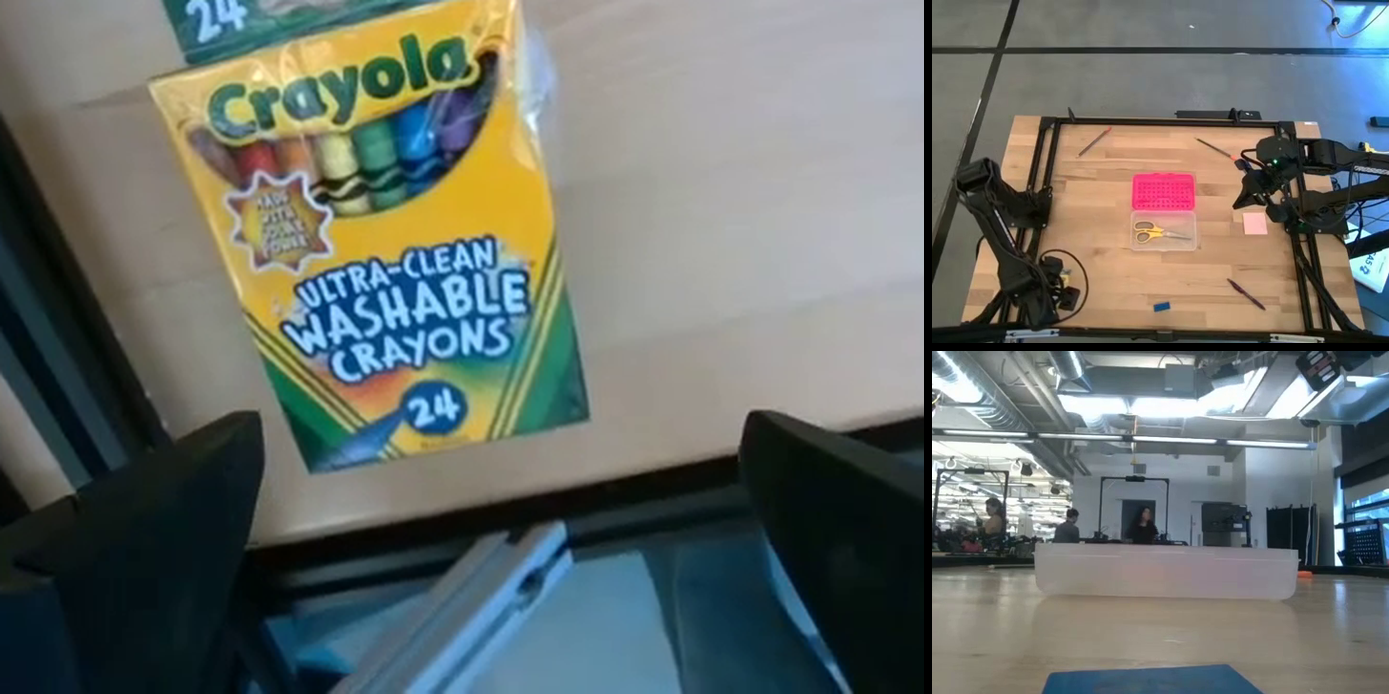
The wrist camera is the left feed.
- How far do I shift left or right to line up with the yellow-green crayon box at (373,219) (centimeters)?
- Left 2.2 centimetres
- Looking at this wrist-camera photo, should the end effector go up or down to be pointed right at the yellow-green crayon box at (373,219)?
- Up
